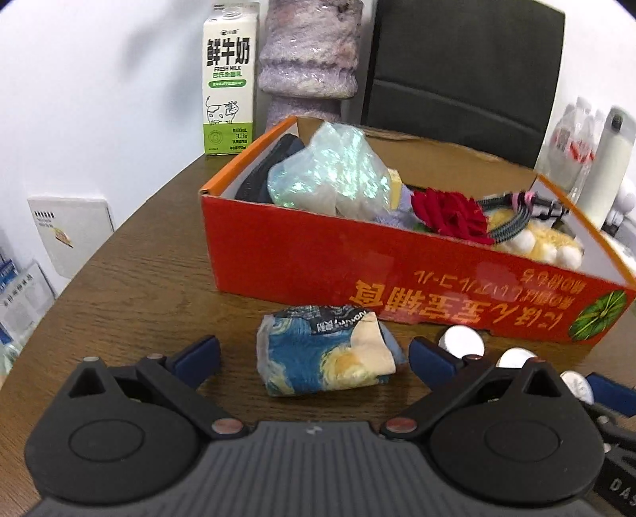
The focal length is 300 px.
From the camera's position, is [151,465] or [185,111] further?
[185,111]

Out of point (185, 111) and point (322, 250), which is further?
point (185, 111)

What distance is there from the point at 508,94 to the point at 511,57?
0.06m

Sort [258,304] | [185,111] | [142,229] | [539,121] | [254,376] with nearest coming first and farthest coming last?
1. [254,376]
2. [258,304]
3. [142,229]
4. [539,121]
5. [185,111]

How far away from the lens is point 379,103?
32.2cm

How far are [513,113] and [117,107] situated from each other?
69.7 centimetres

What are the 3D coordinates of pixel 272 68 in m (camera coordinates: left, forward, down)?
(0.053, 0.305, -0.242)

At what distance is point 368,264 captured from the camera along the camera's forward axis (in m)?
0.15

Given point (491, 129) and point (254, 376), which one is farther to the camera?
point (491, 129)

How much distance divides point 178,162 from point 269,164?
0.43 m

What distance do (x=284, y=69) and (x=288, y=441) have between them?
0.37 metres

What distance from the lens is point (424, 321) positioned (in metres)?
0.17

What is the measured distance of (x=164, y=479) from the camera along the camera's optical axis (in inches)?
1.50

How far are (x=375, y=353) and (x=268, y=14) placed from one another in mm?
389

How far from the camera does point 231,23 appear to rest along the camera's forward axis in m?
0.28

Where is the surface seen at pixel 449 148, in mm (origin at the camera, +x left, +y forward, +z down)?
(-159, 308, -140)

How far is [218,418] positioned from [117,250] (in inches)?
8.55

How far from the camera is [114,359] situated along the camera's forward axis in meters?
0.14

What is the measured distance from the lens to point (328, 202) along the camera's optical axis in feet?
0.45

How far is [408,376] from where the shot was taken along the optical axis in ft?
0.50

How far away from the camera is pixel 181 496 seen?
3.5 centimetres

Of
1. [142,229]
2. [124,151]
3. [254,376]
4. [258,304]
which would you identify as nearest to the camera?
[254,376]

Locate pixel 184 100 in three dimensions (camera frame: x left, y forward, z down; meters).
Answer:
(0.236, 0.438, -0.297)
